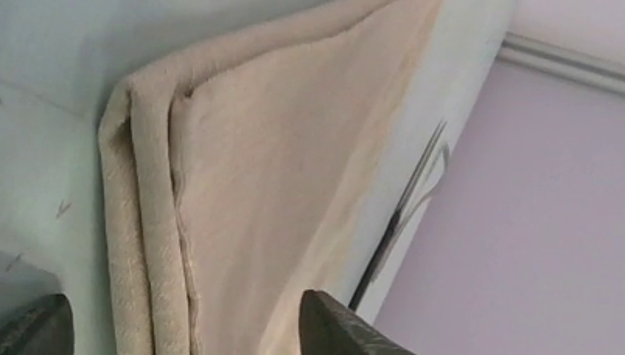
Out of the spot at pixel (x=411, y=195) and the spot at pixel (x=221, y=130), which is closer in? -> The spot at pixel (x=221, y=130).
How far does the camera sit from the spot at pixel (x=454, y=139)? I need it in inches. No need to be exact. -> 32 inches.
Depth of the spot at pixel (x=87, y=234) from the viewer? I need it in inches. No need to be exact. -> 6 inches.
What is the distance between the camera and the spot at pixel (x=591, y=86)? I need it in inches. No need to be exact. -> 36 inches.
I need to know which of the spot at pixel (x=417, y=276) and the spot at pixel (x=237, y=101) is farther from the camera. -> The spot at pixel (x=417, y=276).
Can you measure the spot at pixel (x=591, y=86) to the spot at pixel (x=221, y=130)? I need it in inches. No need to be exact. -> 33 inches.
